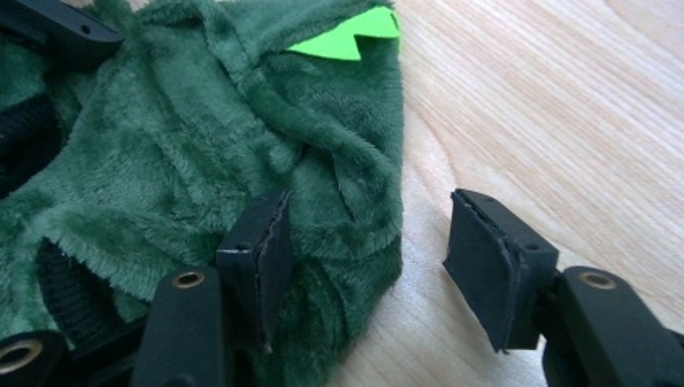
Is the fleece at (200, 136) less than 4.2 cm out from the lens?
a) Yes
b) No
b
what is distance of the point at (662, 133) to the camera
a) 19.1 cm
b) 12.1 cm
b
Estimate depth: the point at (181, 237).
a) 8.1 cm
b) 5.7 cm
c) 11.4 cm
a
